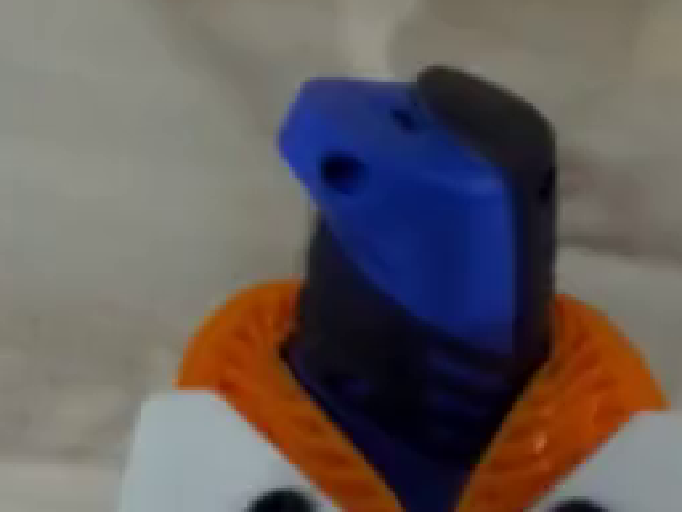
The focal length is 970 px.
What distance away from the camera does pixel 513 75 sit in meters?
0.266

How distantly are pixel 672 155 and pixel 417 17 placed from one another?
0.084 m

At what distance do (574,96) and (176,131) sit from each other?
0.110m

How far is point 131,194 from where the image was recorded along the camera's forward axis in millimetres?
271

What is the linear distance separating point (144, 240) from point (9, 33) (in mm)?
64

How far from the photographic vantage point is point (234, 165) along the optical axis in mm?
270

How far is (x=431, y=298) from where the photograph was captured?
6.30 inches

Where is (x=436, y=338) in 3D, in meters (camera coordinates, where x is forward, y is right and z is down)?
(0.161, 0.016, 0.014)

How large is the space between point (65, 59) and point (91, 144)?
0.075ft

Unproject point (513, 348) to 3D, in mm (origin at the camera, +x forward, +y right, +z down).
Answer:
(161, 29, 16)

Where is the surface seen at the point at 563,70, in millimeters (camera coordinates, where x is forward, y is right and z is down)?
(266, 62, -52)

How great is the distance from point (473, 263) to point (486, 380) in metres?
0.020

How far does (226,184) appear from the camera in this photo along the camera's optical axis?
0.272m

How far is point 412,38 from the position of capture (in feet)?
0.859

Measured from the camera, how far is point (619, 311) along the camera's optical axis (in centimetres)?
28.8

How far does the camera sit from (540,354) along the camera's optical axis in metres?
0.162

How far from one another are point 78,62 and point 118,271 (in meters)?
0.058

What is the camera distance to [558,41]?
0.264 m
